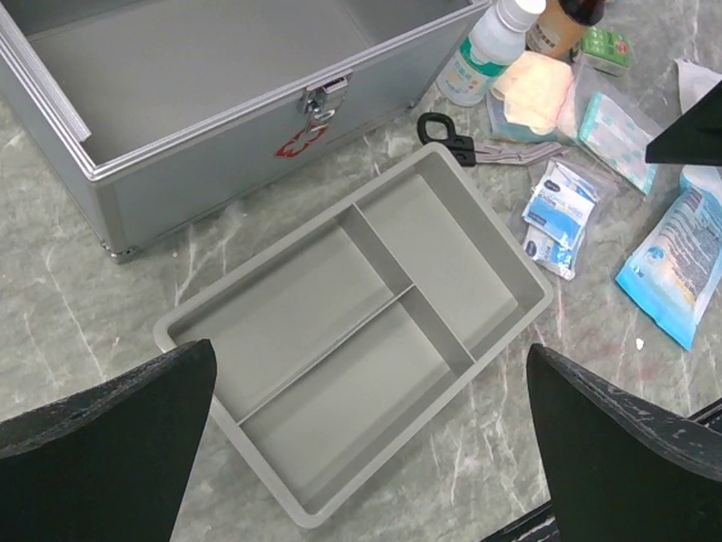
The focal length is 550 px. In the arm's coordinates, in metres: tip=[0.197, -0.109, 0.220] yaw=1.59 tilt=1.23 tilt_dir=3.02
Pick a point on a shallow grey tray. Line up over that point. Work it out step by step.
Shallow grey tray: pixel (367, 313)
Going straight down, the gripper lands at: (255, 418)
Gap right in the image ≈ 0.069 m
Gap up in the image ≈ 0.073 m
Image right, in the arm's axes = (cos(yaw), sin(yaw)) = (cos(1.59), sin(1.59)) = (-0.019, 1.000)
Image up, in the arm's axes = (-sin(yaw), cos(yaw)) = (-1.000, -0.019)
Move = gap right * image right + gap up * image up = 0.069 * (-0.019, 1.000) + 0.073 * (-1.000, -0.019) = (-0.074, 0.068) m
Target = tip + move = (0.197, -0.109) + (-0.074, 0.068) = (0.123, -0.041) m
Length of the move = sqrt((-0.074)^2 + 0.068^2) = 0.100 m
Lined up before the move (within 0.02 m)? 0.100 >= 0.02, so no
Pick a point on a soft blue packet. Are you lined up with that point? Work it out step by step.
Soft blue packet: pixel (672, 271)
Going straight down, the gripper lands at: (255, 418)
Gap right in the image ≈ 0.346 m
Gap up in the image ≈ 0.138 m
Image right, in the arm's axes = (cos(yaw), sin(yaw)) = (cos(1.59), sin(1.59)) = (-0.019, 1.000)
Image up, in the arm's axes = (-sin(yaw), cos(yaw)) = (-1.000, -0.019)
Move = gap right * image right + gap up * image up = 0.346 * (-0.019, 1.000) + 0.138 * (-1.000, -0.019) = (-0.145, 0.343) m
Target = tip + move = (0.197, -0.109) + (-0.145, 0.343) = (0.052, 0.234) m
Length of the move = sqrt((-0.145)^2 + 0.343^2) = 0.372 m
Lined up (within 0.02 m)? 0.372 >= 0.02, so no
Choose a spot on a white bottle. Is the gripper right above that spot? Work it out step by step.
White bottle: pixel (492, 47)
Going straight down, the gripper lands at: (255, 418)
Gap right in the image ≈ 0.136 m
Gap up in the image ≈ 0.261 m
Image right, in the arm's axes = (cos(yaw), sin(yaw)) = (cos(1.59), sin(1.59)) = (-0.019, 1.000)
Image up, in the arm's axes = (-sin(yaw), cos(yaw)) = (-1.000, -0.019)
Move = gap right * image right + gap up * image up = 0.136 * (-0.019, 1.000) + 0.261 * (-1.000, -0.019) = (-0.264, 0.131) m
Target = tip + move = (0.197, -0.109) + (-0.264, 0.131) = (-0.067, 0.022) m
Length of the move = sqrt((-0.264)^2 + 0.131^2) = 0.295 m
Lined up (within 0.02 m)? 0.295 >= 0.02, so no
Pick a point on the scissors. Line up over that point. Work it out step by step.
Scissors: pixel (473, 154)
Going straight down, the gripper lands at: (255, 418)
Gap right in the image ≈ 0.153 m
Gap up in the image ≈ 0.213 m
Image right, in the arm's axes = (cos(yaw), sin(yaw)) = (cos(1.59), sin(1.59)) = (-0.019, 1.000)
Image up, in the arm's axes = (-sin(yaw), cos(yaw)) = (-1.000, -0.019)
Move = gap right * image right + gap up * image up = 0.153 * (-0.019, 1.000) + 0.213 * (-1.000, -0.019) = (-0.216, 0.149) m
Target = tip + move = (0.197, -0.109) + (-0.216, 0.149) = (-0.019, 0.040) m
Length of the move = sqrt((-0.216)^2 + 0.149^2) = 0.262 m
Lined up before the move (within 0.02 m)? 0.262 >= 0.02, so no
